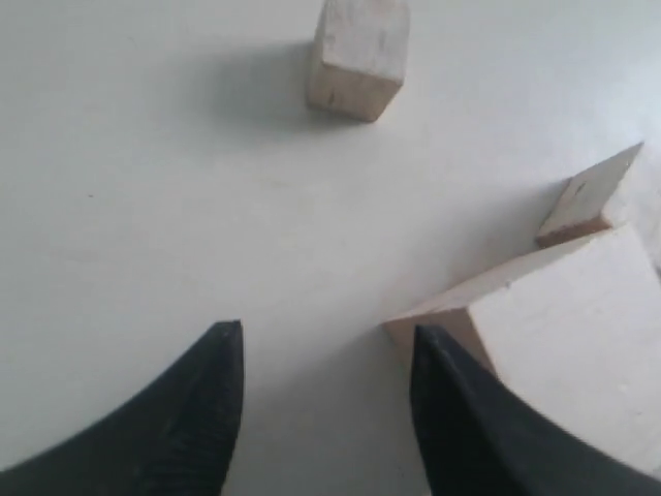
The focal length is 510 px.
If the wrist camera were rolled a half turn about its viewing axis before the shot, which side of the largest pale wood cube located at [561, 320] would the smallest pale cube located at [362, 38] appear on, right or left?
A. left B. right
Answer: B. right
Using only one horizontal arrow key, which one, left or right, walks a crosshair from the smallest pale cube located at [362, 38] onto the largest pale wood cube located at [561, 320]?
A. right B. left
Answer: A. right
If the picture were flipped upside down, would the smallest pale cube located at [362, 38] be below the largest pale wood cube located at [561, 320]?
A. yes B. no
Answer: A. yes
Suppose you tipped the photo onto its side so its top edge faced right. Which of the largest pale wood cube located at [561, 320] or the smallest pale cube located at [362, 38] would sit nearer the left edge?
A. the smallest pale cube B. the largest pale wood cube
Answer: B. the largest pale wood cube
